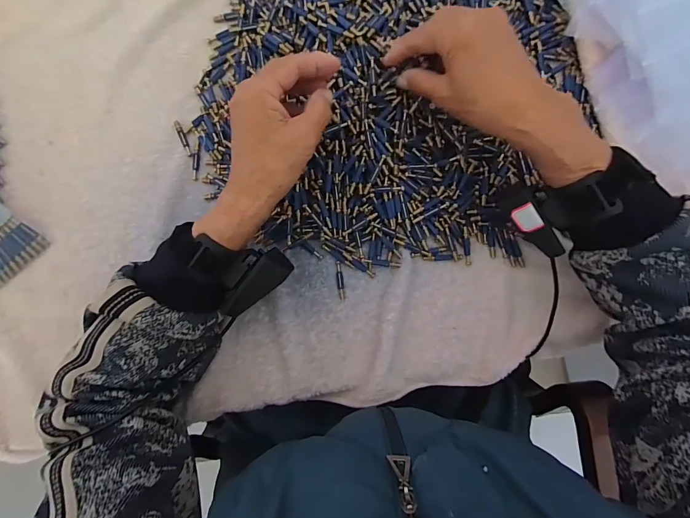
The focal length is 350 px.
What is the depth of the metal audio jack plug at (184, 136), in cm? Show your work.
Opposite edges: (176, 120), (191, 156)
Actual size ≈ 4.0 cm
Size in pixels = √((191 - 176)² + (156 - 120)²) = 39 px
Distance from the camera = focal length · actual size / size in pixels = 350 · 4.0 / 39 = 35.9 cm
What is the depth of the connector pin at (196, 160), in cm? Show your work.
Opposite edges: (197, 144), (195, 180)
Actual size ≈ 3.7 cm
Size in pixels = √((197 - 195)² + (180 - 144)²) = 36 px
Distance from the camera = focal length · actual size / size in pixels = 350 · 3.7 / 36 = 36.0 cm
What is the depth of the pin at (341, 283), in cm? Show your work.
Opposite edges: (337, 260), (343, 300)
Actual size ≈ 4.1 cm
Size in pixels = √((343 - 337)² + (300 - 260)²) = 40 px
Distance from the camera = focal length · actual size / size in pixels = 350 · 4.1 / 40 = 35.9 cm
